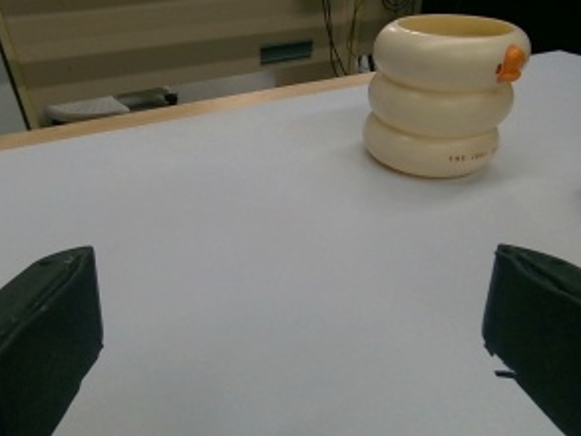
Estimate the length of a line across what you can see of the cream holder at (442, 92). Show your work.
Real size ≈ 9.9 cm
Edge pixels: (368, 85), (512, 105)
Apparent size = √((512 - 368)² + (105 - 85)²) = 145 px
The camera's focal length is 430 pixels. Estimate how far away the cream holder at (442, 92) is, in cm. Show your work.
Distance = focal length × real size / apparent size = 430 × 9.9 / 145 = 29.4 cm
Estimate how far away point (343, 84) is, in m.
0.553
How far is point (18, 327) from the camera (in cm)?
6.4
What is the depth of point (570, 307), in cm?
7.1
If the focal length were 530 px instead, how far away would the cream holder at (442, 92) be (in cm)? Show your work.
Distance = focal length × real size / apparent size = 530 × 9.9 / 145 = 36.2 cm
